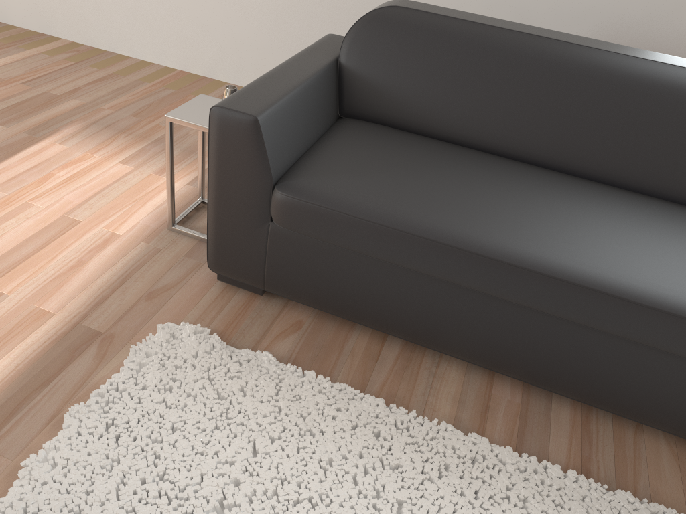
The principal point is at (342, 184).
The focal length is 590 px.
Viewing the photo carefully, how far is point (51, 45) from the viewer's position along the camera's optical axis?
144 inches

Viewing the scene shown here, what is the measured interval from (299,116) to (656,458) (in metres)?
1.40

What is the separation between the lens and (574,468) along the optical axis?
154 cm

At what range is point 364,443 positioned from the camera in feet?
4.87

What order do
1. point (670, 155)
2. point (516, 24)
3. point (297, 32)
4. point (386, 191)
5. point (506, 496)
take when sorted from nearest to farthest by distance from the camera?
point (506, 496) < point (386, 191) < point (670, 155) < point (516, 24) < point (297, 32)

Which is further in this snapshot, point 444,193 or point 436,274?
point 444,193

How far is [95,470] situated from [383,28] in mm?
1583

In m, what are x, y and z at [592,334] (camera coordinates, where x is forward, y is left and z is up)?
(1.55, -0.66, -0.40)

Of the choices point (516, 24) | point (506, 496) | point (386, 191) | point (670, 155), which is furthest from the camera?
point (516, 24)

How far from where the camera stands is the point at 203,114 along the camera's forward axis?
6.57ft

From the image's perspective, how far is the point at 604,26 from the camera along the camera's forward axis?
2.69 meters

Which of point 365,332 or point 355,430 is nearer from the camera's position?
point 355,430

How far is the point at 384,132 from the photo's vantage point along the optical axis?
6.71 feet

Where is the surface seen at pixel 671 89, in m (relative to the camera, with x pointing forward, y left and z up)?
(1.86, -1.04, 0.30)

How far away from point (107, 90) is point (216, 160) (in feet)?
5.90

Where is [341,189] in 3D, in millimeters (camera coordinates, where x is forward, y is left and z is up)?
(1681, 3, -16)

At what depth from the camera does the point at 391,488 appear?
1.39 meters

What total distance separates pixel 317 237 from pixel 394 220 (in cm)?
23

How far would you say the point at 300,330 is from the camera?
184cm

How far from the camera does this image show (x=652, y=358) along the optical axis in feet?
4.98

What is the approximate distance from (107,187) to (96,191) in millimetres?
50

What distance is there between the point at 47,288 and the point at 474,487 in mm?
1380
